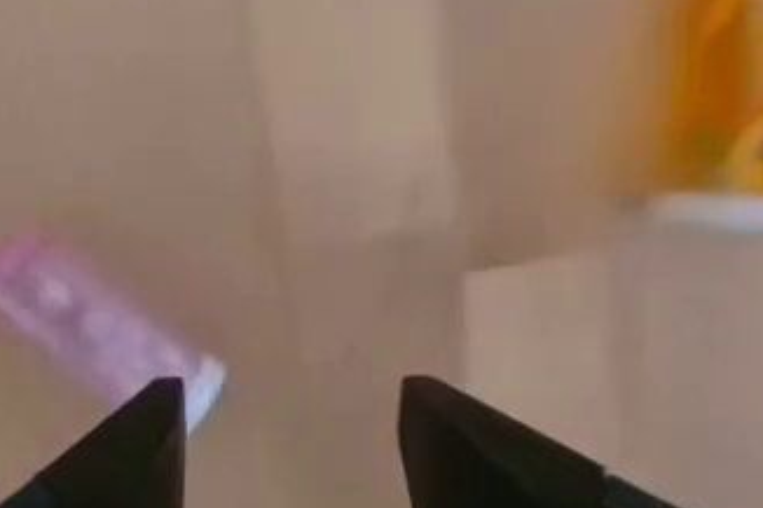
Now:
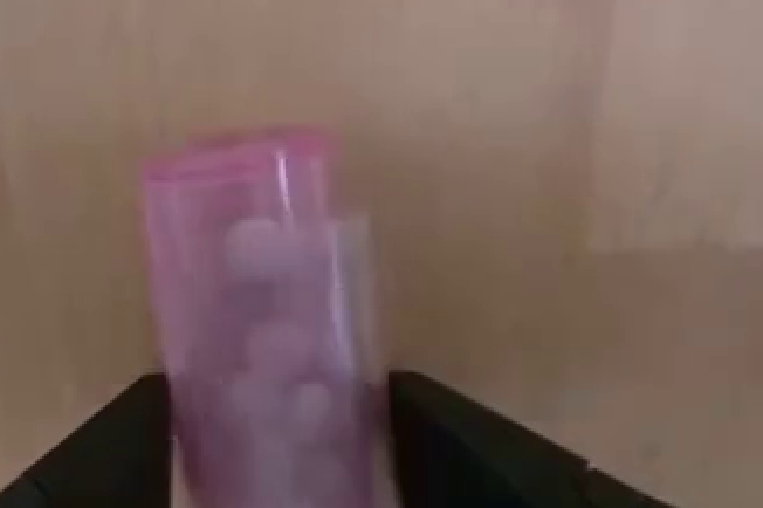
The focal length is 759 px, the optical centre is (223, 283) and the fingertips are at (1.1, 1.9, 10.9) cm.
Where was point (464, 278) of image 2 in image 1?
[222, 271]
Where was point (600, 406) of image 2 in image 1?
[310, 333]
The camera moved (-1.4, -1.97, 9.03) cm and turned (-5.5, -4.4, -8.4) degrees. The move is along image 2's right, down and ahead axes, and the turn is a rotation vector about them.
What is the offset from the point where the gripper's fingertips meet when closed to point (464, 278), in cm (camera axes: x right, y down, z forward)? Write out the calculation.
Match in image 1: (222, 271)
Lens distortion: small
With the camera's turn undone = (222, 271) rotated by (5.5, 4.4, 8.4) degrees = (288, 202)
Shift in x = 288 - 464 = -176 px
Pixels from centre = 288 - 223 = 65 px
Depth = (focal length × move right - pixels from centre × move ahead) / shift = (759 × (-1.4) - 65 × 9.03) / (-176) = (-1062.6 - 586.95) / (-176) = -1649.55 / (-176) = 9.4 cm
Right of the camera = (x - centre x) × depth / focal length = (464 - 223) × 9.4 / 759 = 3.0 cm
Down from the camera = (y - centre y) × depth / focal length = (278 - 283) × 9.4 / 759 = -0.1 cm
From the fingertips = (right, down, depth) - fingertips = (3.0, -0.1, 9.4) - (1.1, 1.9, 10.9) = (1.9, -2.0, -1.5) cm
Between the fingers? no
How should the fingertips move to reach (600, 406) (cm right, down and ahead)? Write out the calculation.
Match in image 1: (310, 333)
Lens distortion: small
With the camera's turn undone = (310, 333) rotated by (5.5, 4.4, 8.4) degrees = (366, 277)
Shift in x = 366 - 600 = -234 px
Pixels from centre = 366 - 223 = 143 px
Depth = (focal length × move right - pixels from centre × move ahead) / shift = (759 × (-1.4) - 143 × 9.03) / (-234) = (-1062.6 - 1291.29) / (-234) = -2353.89 / (-234) = 10.1 cm
Right of the camera = (x - centre x) × depth / focal length = (600 - 223) × 10.1 / 759 = 5.0 cm
Down from the camera = (y - centre y) × depth / focal length = (406 - 283) × 10.1 / 759 = 1.6 cm
From the fingertips = (right, down, depth) - fingertips = (5.0, 1.6, 10.1) - (1.1, 1.9, 10.9) = (3.9, -0.3, -0.8) cm
Between the fingers? maybe
